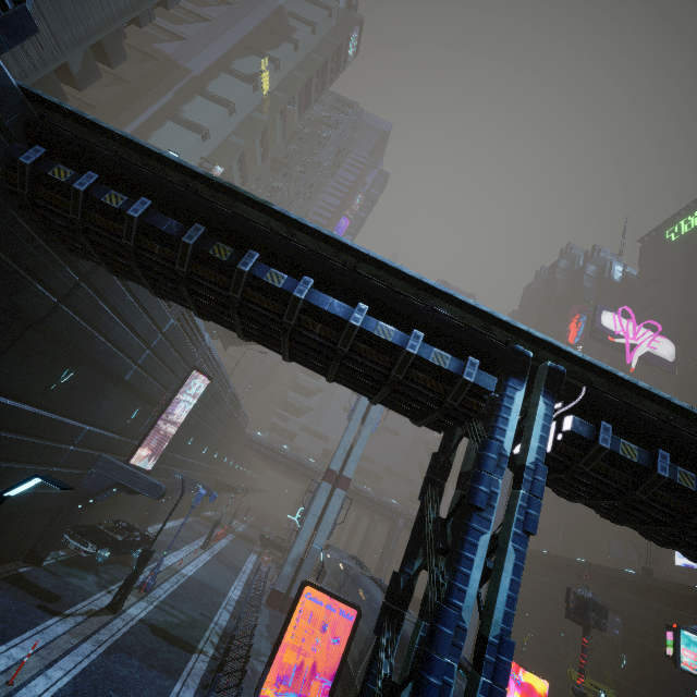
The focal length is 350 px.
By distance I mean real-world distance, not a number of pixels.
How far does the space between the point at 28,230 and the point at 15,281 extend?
56.9 inches

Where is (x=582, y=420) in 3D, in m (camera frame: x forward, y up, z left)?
(7.54, -1.57, -5.05)

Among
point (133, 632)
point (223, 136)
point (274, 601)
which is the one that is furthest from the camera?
point (223, 136)

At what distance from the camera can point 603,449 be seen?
7.29 meters

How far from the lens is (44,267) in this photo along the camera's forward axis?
991 cm

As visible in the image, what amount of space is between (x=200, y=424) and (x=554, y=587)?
40181 mm

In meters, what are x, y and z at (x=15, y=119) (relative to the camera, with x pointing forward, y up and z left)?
(7.70, 5.07, 7.35)

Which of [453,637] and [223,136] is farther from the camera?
[223,136]

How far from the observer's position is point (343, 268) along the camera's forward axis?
7.73 metres

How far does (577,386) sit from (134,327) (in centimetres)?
1625

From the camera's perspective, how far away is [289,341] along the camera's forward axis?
27.4ft

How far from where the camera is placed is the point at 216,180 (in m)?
7.52

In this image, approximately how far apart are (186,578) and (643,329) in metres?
68.3

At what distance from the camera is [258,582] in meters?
27.2

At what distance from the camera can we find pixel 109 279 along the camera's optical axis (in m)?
12.4

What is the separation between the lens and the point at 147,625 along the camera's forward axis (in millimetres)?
15031

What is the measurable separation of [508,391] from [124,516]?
89.0 feet

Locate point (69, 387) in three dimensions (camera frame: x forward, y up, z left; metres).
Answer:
(13.31, -1.48, 10.67)

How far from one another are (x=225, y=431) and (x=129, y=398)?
2241 centimetres

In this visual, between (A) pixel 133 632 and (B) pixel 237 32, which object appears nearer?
(A) pixel 133 632

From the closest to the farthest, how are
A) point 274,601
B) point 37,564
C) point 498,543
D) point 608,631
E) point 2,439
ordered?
1. point 498,543
2. point 2,439
3. point 37,564
4. point 274,601
5. point 608,631

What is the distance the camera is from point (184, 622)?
1684 centimetres

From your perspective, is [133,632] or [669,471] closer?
[669,471]
